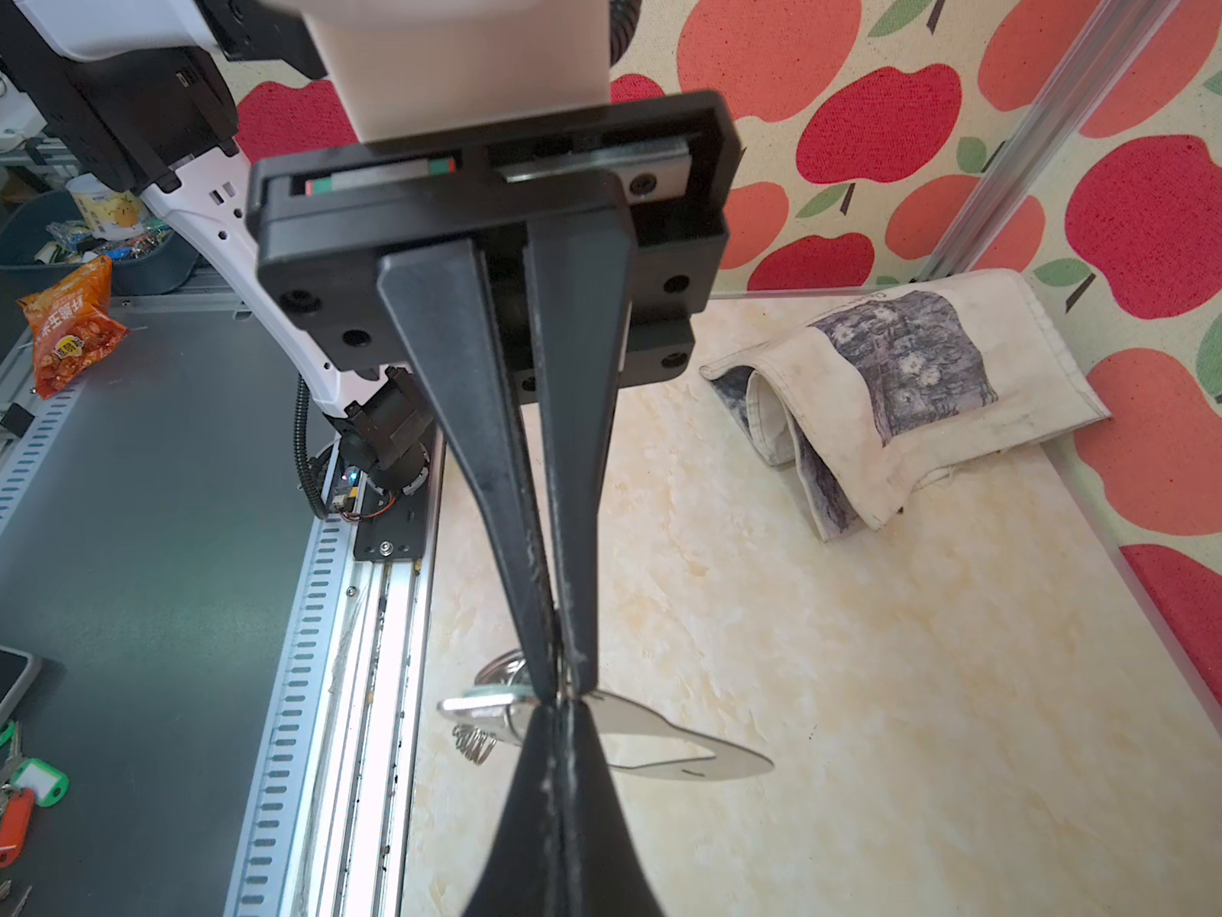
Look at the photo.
how far between the cloth at (935, 374) and the orange snack bag at (74, 332)
Tell me briefly.
Answer: That's roughly 1.017 m.
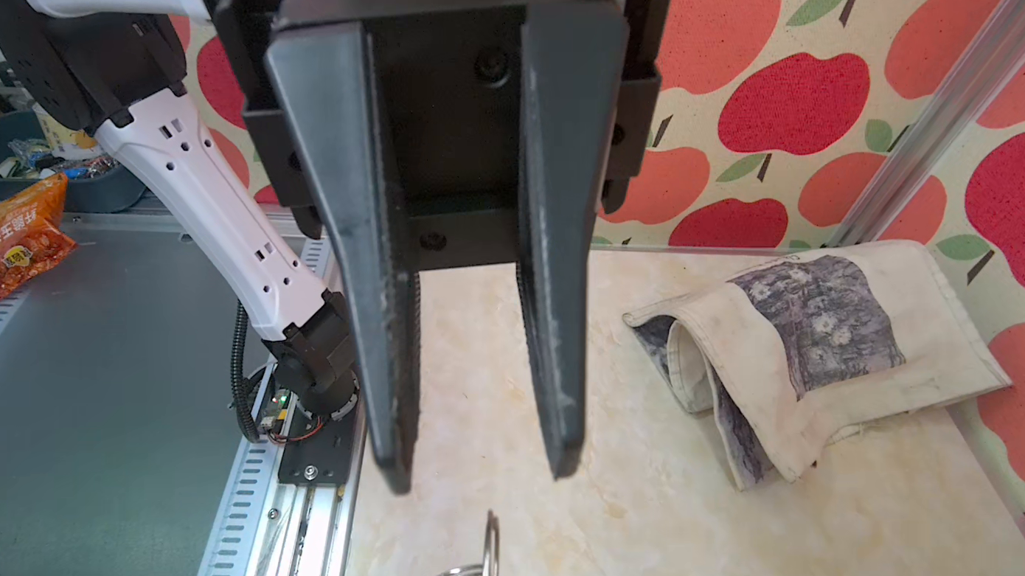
how far between the cloth at (835, 338) and the orange snack bag at (23, 240)
Tell me briefly.
Answer: That's roughly 1.005 m.
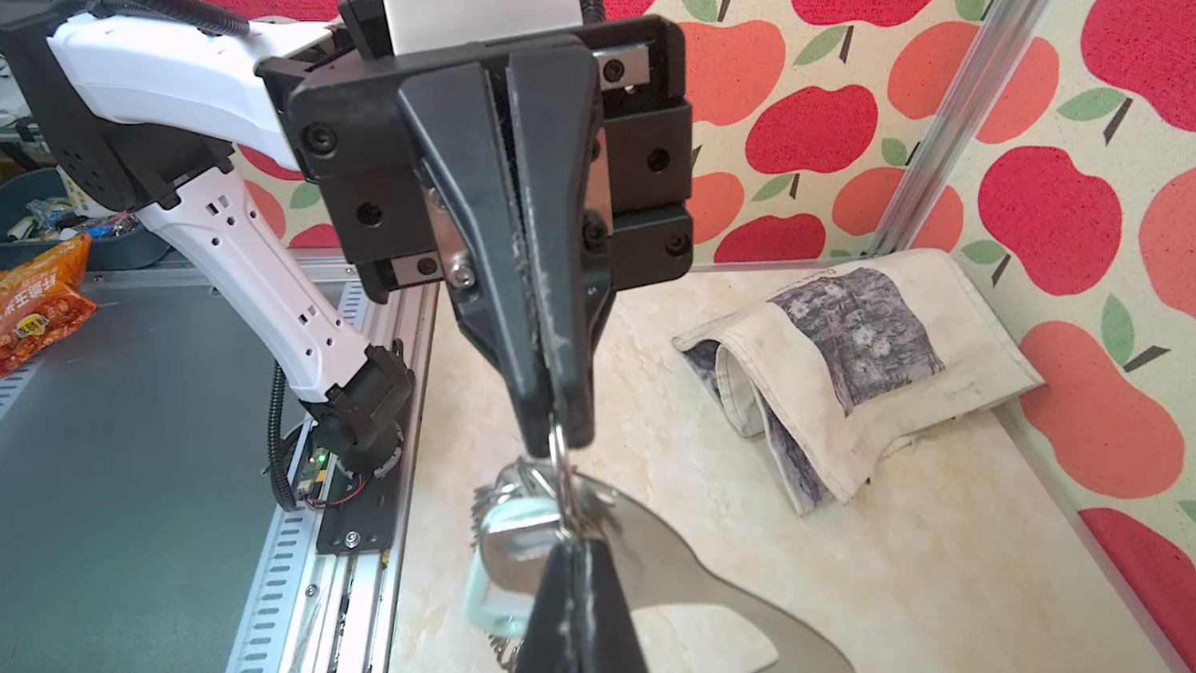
how far between the orange snack bag at (40, 305) and the cloth at (873, 352)
Tell me briefly.
Answer: That's roughly 1.004 m.
